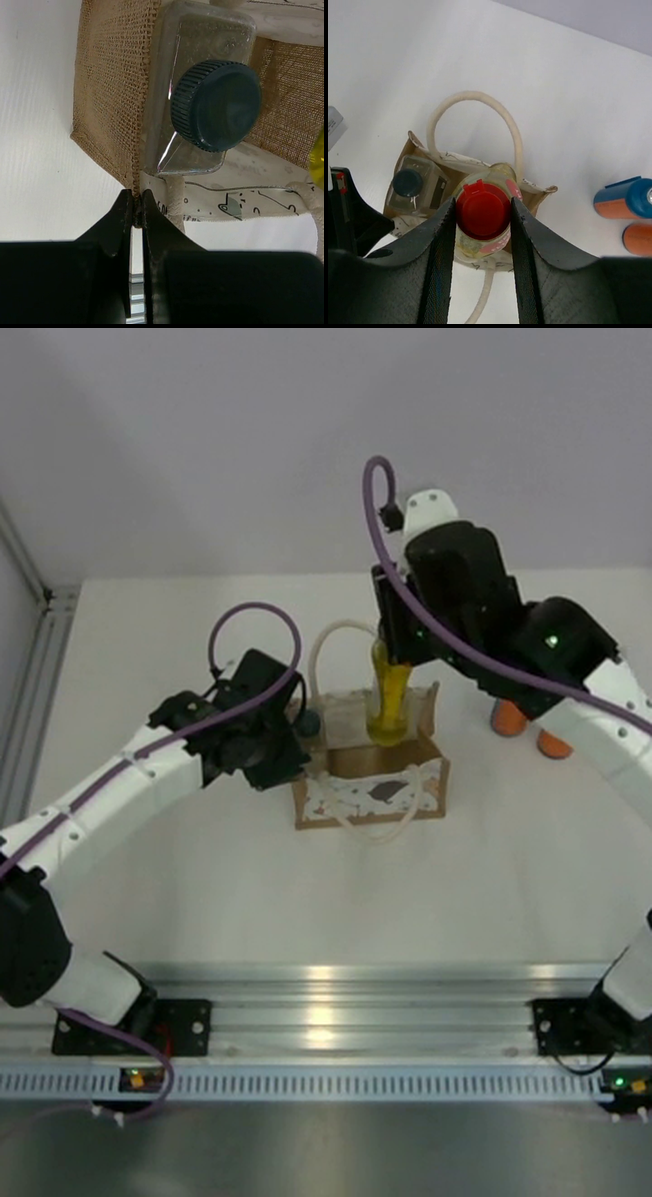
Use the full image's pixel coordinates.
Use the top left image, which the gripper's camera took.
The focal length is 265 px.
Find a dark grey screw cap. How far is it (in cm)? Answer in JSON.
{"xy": [212, 101], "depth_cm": 9.6}
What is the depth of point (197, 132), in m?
0.100
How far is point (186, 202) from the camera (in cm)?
16.7
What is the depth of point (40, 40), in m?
0.226
